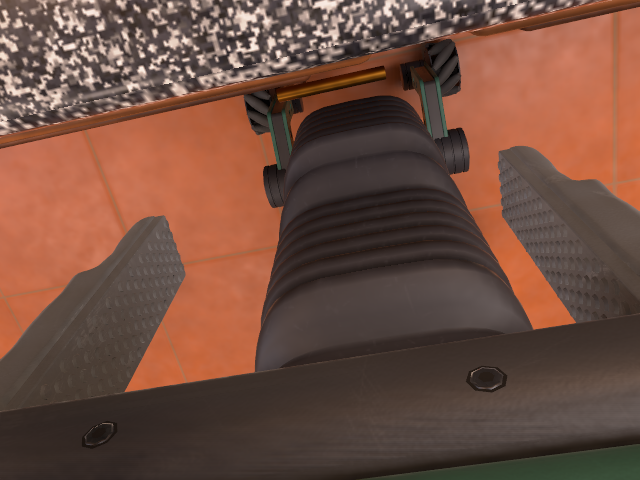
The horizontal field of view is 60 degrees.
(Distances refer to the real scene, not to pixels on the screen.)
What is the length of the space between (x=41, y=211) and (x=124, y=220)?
0.720 feet

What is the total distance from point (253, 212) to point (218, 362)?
50.5 centimetres

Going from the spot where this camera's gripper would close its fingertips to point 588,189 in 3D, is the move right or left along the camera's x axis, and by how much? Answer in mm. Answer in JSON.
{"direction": "right", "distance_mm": 61}

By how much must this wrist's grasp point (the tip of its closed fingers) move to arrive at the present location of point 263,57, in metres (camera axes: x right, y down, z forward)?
(-0.047, -0.129, 0.226)

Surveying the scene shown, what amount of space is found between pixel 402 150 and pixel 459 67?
499 mm

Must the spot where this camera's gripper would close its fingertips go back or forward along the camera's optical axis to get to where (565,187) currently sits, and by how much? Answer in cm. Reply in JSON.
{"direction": "back", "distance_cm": 5.0}

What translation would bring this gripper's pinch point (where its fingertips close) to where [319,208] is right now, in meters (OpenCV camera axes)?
(-0.005, -0.034, 0.552)

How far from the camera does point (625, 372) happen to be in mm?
63

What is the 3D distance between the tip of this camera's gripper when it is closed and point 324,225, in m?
0.51

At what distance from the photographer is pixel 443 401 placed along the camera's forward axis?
0.07 meters

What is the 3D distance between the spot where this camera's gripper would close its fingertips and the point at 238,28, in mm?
268

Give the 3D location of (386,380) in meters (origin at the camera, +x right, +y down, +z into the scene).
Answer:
(0.009, 0.018, 0.070)

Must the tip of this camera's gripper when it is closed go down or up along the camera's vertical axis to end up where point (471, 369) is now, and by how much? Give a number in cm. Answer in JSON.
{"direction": "down", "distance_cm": 2.4}

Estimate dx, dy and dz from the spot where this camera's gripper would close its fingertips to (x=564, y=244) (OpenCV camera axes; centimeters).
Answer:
(5.1, 0.9, -6.2)

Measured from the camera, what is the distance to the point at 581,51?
1.25 m

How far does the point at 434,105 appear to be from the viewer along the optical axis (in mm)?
1070

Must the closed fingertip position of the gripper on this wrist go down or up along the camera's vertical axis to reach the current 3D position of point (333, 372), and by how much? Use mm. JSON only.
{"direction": "down", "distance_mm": 26}

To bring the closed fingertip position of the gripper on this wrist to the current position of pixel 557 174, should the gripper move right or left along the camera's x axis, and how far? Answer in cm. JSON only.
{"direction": "right", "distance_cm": 5.9}

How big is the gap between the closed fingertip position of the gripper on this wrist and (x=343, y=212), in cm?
51.8

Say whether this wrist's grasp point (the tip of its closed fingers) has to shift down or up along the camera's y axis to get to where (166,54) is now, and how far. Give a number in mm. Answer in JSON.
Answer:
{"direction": "up", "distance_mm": 130}
